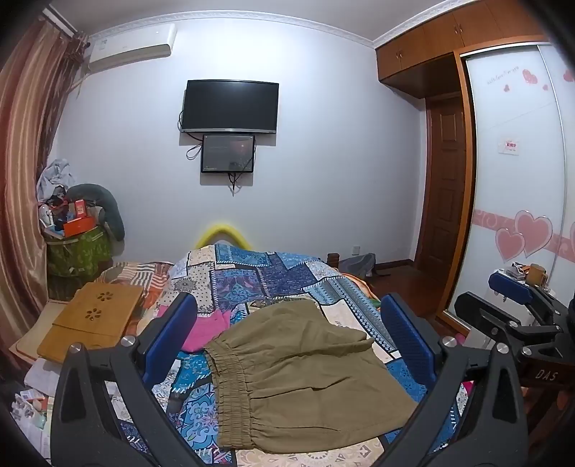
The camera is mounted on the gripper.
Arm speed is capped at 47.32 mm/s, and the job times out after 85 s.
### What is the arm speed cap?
47.32 mm/s

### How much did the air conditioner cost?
The photo can't tell me what the air conditioner cost.

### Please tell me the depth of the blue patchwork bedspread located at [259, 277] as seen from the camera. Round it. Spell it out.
eighty-nine centimetres

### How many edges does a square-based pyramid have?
Eight edges

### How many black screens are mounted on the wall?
Two screens

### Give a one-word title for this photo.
Bedroom

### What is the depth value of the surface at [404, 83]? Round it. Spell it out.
one hundred sixty-six centimetres

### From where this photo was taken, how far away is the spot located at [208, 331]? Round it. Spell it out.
fifty-five centimetres

